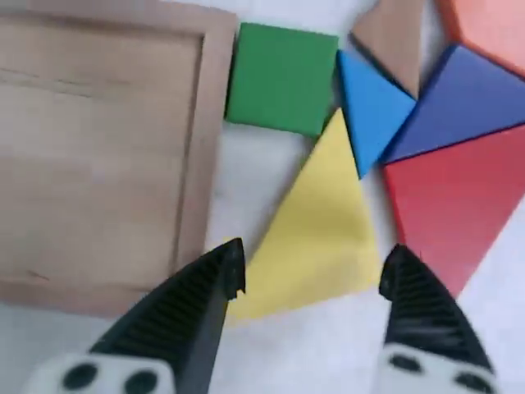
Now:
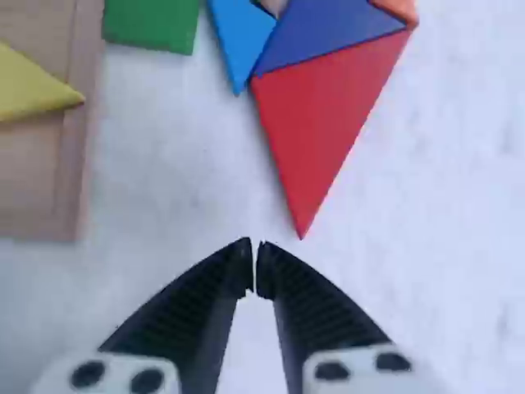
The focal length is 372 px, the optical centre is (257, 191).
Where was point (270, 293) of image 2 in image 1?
on the gripper
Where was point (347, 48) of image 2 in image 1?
[496, 132]
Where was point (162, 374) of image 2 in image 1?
on the gripper
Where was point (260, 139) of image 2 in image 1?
[384, 225]
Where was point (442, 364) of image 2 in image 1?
out of view
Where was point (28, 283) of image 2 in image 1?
hidden
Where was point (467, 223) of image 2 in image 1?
out of view
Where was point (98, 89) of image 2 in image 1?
[215, 169]
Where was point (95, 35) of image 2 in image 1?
[214, 113]
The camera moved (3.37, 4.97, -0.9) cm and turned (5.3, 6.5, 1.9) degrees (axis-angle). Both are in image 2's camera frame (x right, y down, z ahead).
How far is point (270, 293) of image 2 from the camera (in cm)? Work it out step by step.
Match in image 1: it moves with the camera, so can't triangulate
Depth by eye ~ 11.6 cm
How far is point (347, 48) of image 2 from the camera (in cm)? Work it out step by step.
Match in image 1: (496, 132)
Lens distortion: small
Corrected for the turn = (496, 132) rotated by (-5.3, -6.5, -1.9) degrees = (437, 163)
Parallax in y = 163 - 48 = 115 px
Pixels from centre = 163 - 191 = -28 px
Depth = (focal length * move down - pixels from centre * move ahead) / parallax = (372 * 4.97 - (-28) * (-0.9)) / 115 = (1848.84 - 25.2) / 115 = 1823.64 / 115 = 15.9 cm
